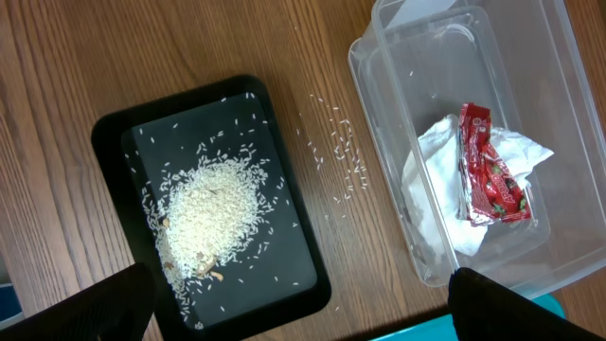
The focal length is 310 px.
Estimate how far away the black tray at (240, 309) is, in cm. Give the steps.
True size ≈ 19.2 cm
Edge pixels: (127, 242), (296, 186)
Size in the image = sqrt((296 - 127)^2 + (242 - 186)^2) = 178 px
Depth = focal length * true size / size in the image = 310 * 19.2 / 178 = 33.4 cm
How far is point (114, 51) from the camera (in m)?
0.346
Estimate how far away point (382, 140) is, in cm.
37.8
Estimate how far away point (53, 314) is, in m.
0.062
